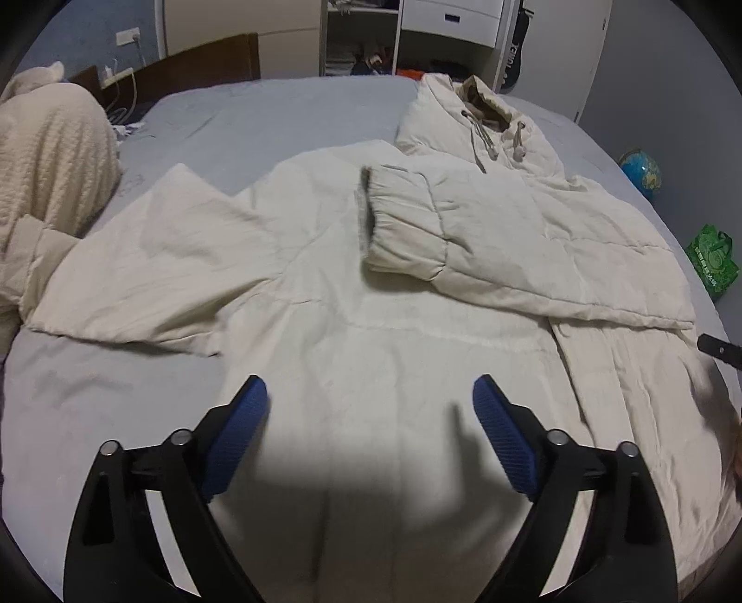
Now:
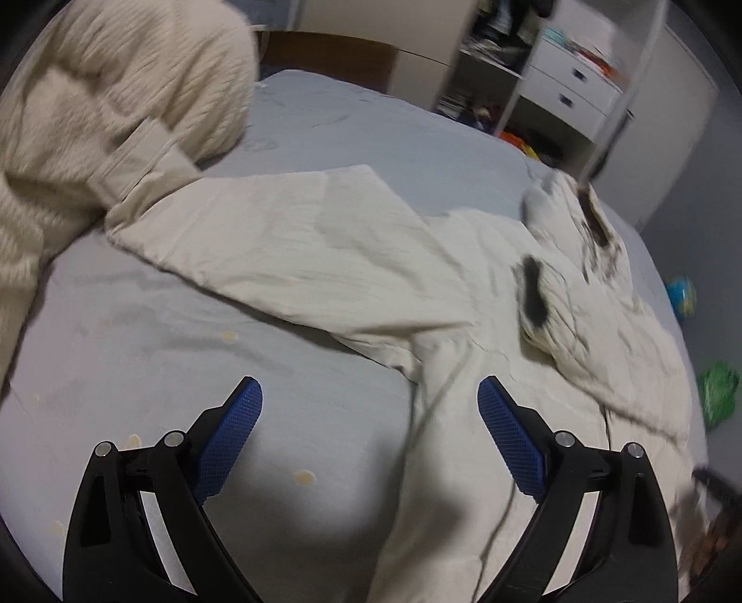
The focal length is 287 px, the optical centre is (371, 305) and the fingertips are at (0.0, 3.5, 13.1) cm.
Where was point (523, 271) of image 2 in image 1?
[362, 188]
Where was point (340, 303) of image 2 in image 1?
[147, 309]
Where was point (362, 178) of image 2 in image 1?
[170, 179]
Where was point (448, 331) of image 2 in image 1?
[242, 297]
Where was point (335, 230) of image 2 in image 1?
[150, 240]
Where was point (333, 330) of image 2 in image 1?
[141, 338]
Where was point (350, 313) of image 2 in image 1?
[153, 315]
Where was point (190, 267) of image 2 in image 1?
[67, 326]
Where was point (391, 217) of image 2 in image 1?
[186, 204]
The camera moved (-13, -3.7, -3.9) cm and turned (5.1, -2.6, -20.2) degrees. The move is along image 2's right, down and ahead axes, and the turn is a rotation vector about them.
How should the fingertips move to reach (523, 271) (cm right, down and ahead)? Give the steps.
In image 1: (362, 188)
Lens distortion: too large to triangulate
Depth by eye ≈ 29.1 cm
Right of the camera ≈ 17.1 cm
Down from the camera ≈ -3.8 cm
From the fingertips = (right, down, depth) − fingertips = (17.1, -3.8, 29.1) − (0.0, 3.5, 13.1) = (17.1, -7.3, 16.0) cm
Between the fingers? no
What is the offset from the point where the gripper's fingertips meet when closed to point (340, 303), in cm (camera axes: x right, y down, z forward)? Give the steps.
In image 1: (147, 309)
Lens distortion: too large to triangulate
Depth by eye ≈ 21.2 cm
Right of the camera = (x − centre x) × depth / focal length = (340 − 371) × 21.2 / 287 = -2.3 cm
Down from the camera = (y − centre y) × depth / focal length = (303 − 305) × 21.2 / 287 = -0.1 cm
From the fingertips = (right, down, depth) − fingertips = (-2.3, -0.1, 21.2) − (0.0, 3.5, 13.1) = (-2.3, -3.6, 8.1) cm
Between the fingers? no
